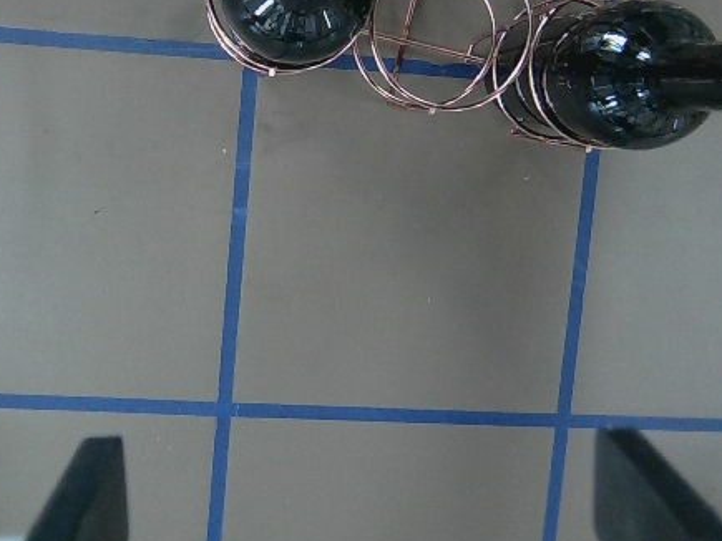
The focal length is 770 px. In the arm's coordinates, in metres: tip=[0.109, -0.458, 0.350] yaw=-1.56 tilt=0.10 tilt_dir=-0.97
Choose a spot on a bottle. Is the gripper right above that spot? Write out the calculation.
Bottle: at (631, 73)
Where the gripper would land: (274, 232)
Gap right in the picture: about 0.153 m
Gap up in the picture: about 0.089 m
Picture right, in the arm's axes = (cos(yaw), sin(yaw)) = (cos(-1.56), sin(-1.56)) = (0.011, -1.000)
Picture up, in the arm's axes = (-sin(yaw), cos(yaw)) = (1.000, 0.011)
Move = gap right * picture right + gap up * picture up = 0.153 * (0.011, -1.000) + 0.089 * (1.000, 0.011) = (0.091, -0.152) m
Goal = tip + move = (0.109, -0.458) + (0.091, -0.152) = (0.200, -0.610) m
Length of the move = sqrt(0.091^2 + (-0.152)^2) = 0.177 m
Lined up (within 0.02 m)? 0.177 >= 0.02, so no
